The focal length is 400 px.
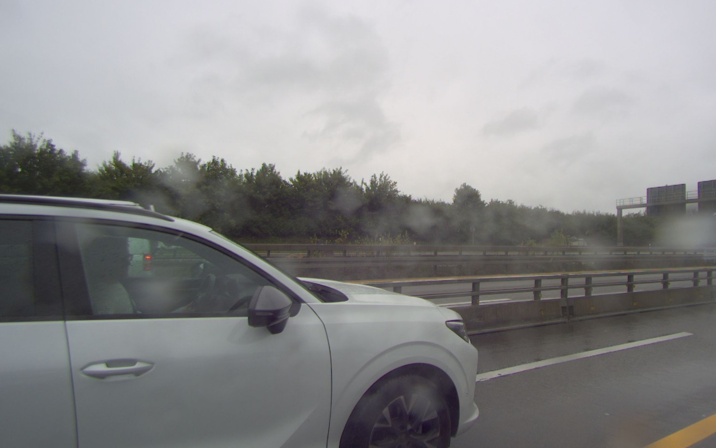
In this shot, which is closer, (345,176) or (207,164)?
(207,164)

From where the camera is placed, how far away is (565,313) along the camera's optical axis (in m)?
7.15

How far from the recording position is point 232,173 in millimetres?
39341

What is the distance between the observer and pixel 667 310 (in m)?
9.05

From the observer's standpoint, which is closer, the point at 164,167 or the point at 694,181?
the point at 164,167

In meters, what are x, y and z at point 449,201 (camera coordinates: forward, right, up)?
(52.74, 12.10, 2.92)

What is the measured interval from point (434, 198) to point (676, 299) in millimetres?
42042

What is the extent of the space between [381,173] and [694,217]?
7033 centimetres

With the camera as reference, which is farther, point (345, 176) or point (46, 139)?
point (345, 176)

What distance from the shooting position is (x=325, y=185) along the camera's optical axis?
42686mm

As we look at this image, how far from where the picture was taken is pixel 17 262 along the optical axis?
5.10 ft

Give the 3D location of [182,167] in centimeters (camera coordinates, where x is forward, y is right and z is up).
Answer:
(3652, -1555, 482)

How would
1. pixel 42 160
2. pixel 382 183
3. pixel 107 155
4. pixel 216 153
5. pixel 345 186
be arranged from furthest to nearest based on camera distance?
pixel 382 183, pixel 345 186, pixel 216 153, pixel 107 155, pixel 42 160

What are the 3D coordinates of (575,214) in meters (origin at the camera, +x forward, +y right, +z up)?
(62.19, 34.06, 1.51)

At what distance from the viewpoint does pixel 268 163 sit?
39.9 metres

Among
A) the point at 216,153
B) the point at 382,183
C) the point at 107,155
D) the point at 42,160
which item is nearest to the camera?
the point at 42,160

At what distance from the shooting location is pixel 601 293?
25.8 ft

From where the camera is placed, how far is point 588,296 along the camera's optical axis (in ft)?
25.0

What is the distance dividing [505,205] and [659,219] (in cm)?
3777

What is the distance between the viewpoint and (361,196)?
43.5 meters

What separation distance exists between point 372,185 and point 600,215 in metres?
42.2

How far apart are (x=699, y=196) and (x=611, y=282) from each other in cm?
5958

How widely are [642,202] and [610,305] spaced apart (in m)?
62.8
